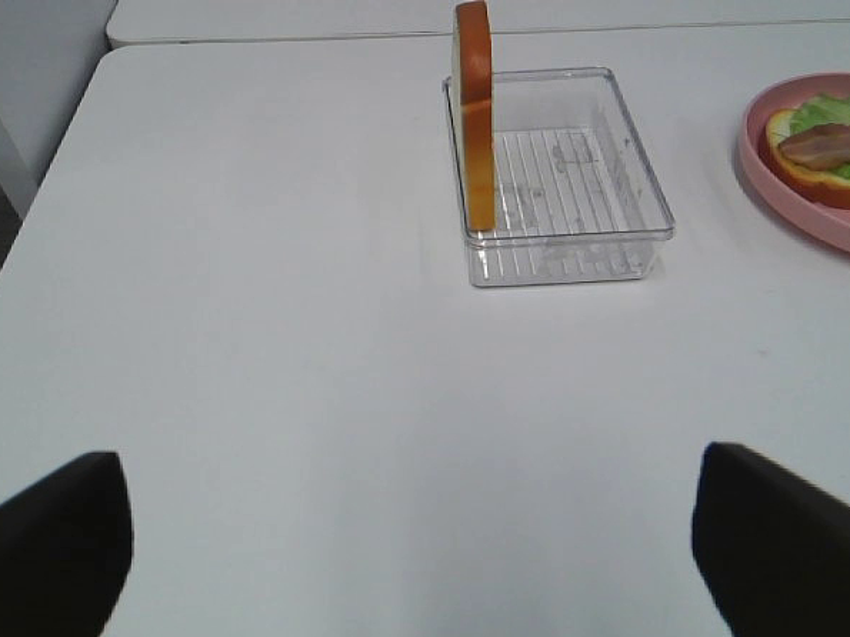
up or down in the picture so the gripper points at the bread slice at <473, 72>

up

fingertips to the bread slice at <473, 72>, forward component along the tool axis only in mm? Roughly is fine.

357 millimeters

